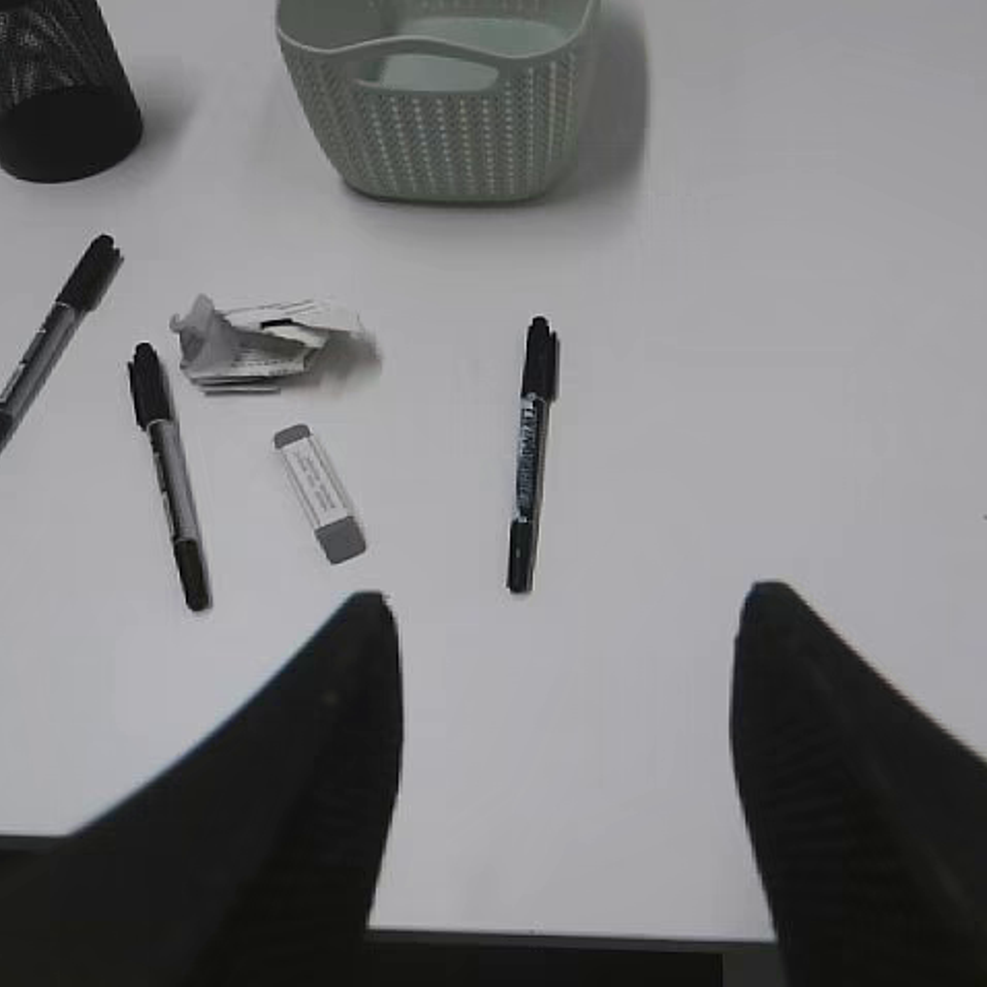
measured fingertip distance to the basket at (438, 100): 38.6 centimeters
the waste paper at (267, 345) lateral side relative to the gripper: Left
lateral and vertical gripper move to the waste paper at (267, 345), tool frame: Left: 12.7 centimeters, down: 6.8 centimeters
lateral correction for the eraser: Left
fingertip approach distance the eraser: 25.4 centimeters
